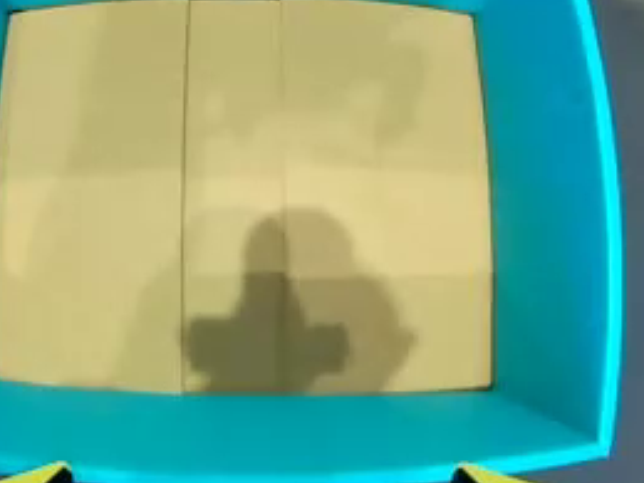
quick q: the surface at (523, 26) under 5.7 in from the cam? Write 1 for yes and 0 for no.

0

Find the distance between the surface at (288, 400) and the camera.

321 mm

